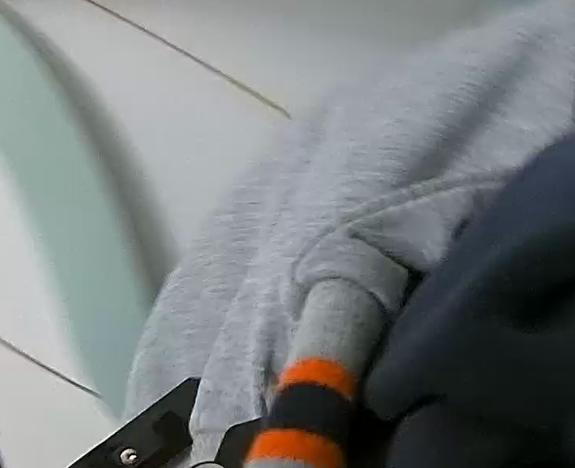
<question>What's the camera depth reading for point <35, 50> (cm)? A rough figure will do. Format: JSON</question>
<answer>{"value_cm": 52}</answer>
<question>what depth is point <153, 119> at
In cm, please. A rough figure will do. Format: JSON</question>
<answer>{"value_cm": 56}</answer>
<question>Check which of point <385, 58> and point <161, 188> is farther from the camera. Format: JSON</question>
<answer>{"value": "point <385, 58>"}</answer>
